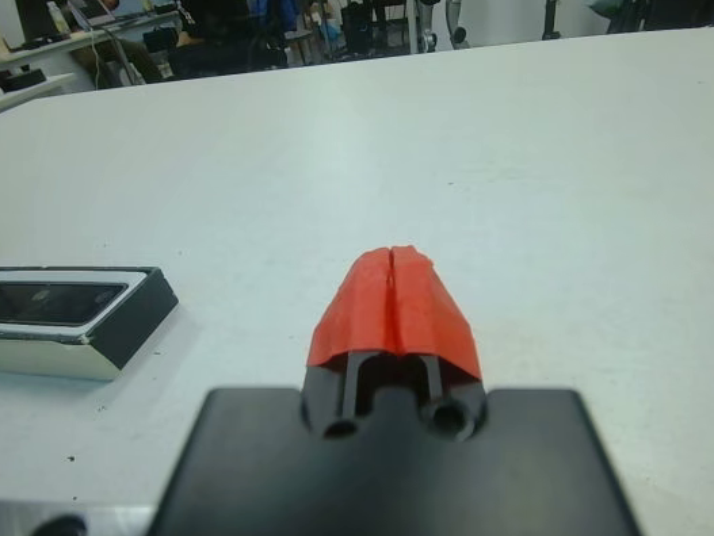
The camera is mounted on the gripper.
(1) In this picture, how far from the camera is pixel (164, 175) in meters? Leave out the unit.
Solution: 0.352
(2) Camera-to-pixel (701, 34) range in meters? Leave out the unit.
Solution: 0.469
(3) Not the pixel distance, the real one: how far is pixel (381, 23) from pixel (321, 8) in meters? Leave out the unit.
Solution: 0.424
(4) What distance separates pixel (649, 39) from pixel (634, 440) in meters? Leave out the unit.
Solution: 0.565
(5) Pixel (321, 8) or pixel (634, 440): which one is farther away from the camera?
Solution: pixel (321, 8)
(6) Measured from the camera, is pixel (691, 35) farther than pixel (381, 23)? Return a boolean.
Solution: False
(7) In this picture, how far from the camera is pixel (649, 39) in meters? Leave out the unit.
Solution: 0.477
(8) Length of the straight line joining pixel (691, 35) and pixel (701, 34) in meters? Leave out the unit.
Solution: 0.012
